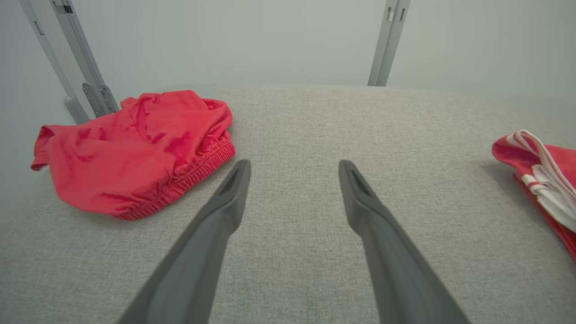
[request] Depth to the point at (518, 258), please. Round it. Tell me briefly.
[reply] Depth: 17 cm.
[request] What's the range from the camera to the point at (55, 194)? Round it. Answer in a sentence.
[reply] It's roughly 21 cm from the lens.
[request] What's the depth of the point at (340, 283) in this frame? Round it. Tell me briefly.
[reply] Roughly 16 cm from the viewpoint.
[request] When you look at this picture and think about how far things are from the camera, which would you say is nearer, the point at (473, 222) or the point at (397, 82)? Tell me briefly.
[reply] Going with the point at (473, 222).
